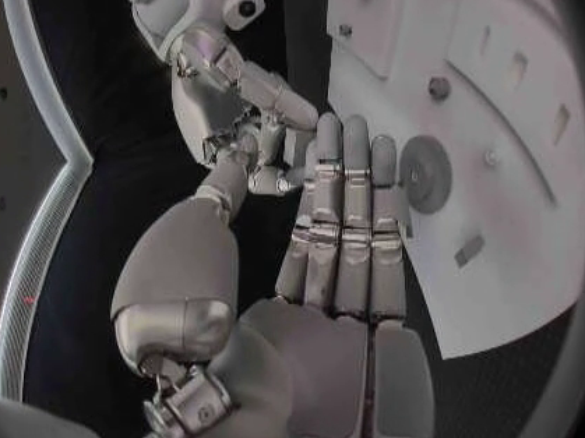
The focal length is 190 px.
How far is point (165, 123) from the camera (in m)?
1.511
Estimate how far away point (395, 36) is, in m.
0.137
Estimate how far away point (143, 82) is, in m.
1.201
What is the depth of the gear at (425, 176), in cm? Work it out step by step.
Physical span: about 5.9 cm
Endpoints: (425, 136), (425, 214)
Apparent span = 214 - 136 = 78 px
Depth = focal length * physical span / apparent span = 190 * 5.9 / 78 = 14.4 cm
